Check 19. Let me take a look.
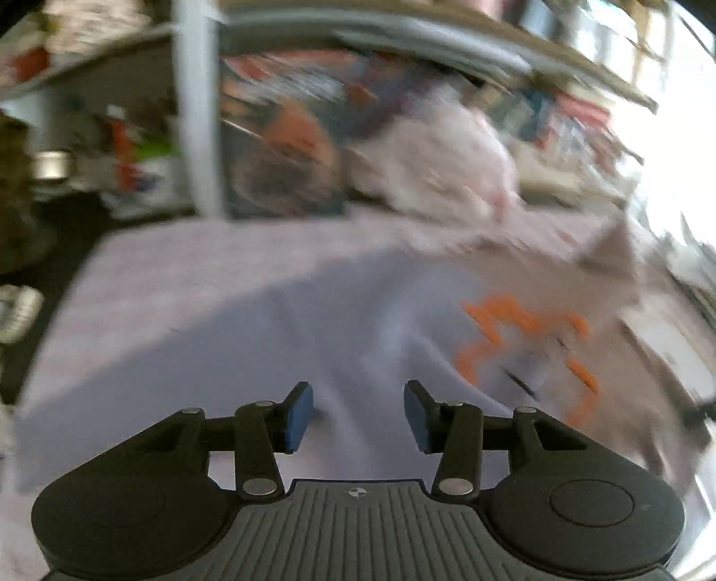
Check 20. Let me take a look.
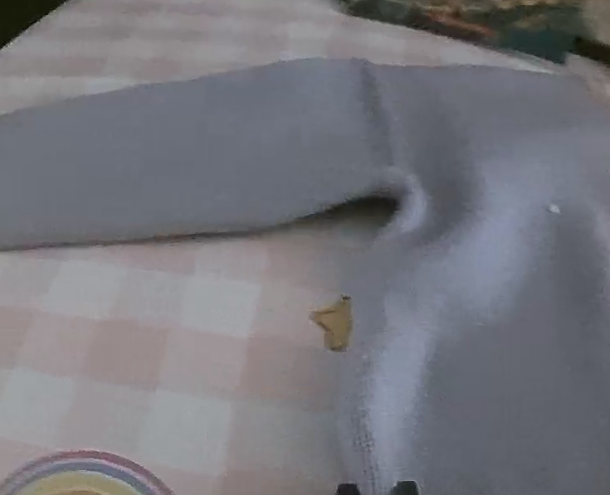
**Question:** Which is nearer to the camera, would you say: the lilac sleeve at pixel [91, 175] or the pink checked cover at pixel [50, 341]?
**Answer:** The pink checked cover.

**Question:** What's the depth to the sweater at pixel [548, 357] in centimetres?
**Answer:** 18.8 cm.

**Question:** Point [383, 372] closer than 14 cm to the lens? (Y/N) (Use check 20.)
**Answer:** N.

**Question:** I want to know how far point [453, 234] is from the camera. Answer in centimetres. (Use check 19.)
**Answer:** 38.6 cm.

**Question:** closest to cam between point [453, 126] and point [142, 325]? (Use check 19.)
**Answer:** Point [142, 325].

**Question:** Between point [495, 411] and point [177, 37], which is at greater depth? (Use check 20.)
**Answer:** Point [177, 37].

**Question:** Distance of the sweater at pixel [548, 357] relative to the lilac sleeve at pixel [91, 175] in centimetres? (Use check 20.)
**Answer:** 19.9 cm.

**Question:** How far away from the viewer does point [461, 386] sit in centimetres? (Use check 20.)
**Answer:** 18.0 cm.

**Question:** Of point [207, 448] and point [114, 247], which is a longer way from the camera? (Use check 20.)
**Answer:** Point [114, 247].

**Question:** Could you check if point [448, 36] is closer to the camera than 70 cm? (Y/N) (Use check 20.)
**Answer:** Y.

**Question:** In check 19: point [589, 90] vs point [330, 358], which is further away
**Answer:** Point [589, 90].

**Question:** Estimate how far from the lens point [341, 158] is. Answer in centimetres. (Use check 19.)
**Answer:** 40.7 cm.

